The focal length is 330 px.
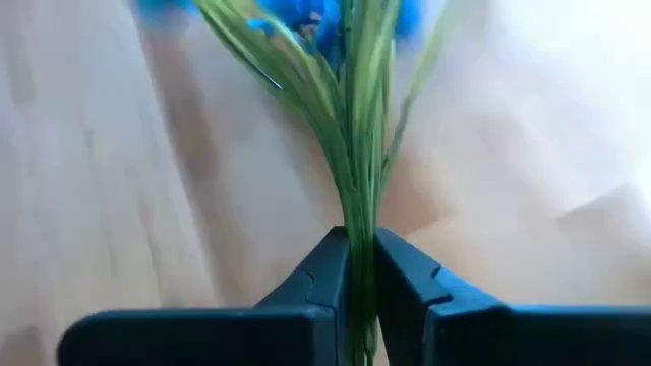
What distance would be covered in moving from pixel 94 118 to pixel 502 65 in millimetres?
200

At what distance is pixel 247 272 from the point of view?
0.409 ft

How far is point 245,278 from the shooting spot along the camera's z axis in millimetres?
124

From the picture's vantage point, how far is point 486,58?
168 mm

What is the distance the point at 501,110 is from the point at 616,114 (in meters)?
0.055

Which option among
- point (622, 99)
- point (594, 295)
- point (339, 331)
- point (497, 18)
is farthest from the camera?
point (497, 18)

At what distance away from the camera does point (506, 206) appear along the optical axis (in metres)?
0.137

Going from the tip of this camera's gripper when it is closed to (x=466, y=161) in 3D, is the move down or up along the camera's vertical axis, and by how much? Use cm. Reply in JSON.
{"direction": "up", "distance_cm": 2.8}

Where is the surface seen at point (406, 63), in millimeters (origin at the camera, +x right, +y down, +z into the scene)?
(37, -59, 164)

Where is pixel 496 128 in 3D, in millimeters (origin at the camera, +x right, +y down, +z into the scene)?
(76, -25, 152)

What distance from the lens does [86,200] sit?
13.5 centimetres

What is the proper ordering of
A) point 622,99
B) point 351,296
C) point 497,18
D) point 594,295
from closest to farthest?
point 351,296 < point 594,295 < point 622,99 < point 497,18

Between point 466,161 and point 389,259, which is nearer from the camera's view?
point 389,259

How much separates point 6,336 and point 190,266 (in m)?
0.065

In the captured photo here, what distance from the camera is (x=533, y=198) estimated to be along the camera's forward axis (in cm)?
13.8

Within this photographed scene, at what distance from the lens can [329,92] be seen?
0.117 m

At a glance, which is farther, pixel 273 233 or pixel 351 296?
pixel 273 233

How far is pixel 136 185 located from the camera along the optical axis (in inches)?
5.44

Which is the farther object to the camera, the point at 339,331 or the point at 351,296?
the point at 351,296

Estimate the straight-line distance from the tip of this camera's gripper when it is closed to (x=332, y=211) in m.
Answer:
0.028

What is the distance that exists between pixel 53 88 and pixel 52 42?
3.2 cm

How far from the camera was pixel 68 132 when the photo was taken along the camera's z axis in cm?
14.8

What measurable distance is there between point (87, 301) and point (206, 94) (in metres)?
0.098

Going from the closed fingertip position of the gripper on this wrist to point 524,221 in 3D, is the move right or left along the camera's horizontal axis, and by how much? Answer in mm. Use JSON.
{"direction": "right", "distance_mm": 68}

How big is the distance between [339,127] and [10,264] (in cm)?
13.5

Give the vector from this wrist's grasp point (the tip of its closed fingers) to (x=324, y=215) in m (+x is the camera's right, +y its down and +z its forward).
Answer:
(-0.013, -0.006, 0.025)

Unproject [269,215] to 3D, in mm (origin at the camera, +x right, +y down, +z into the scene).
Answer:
(-26, 13, 134)
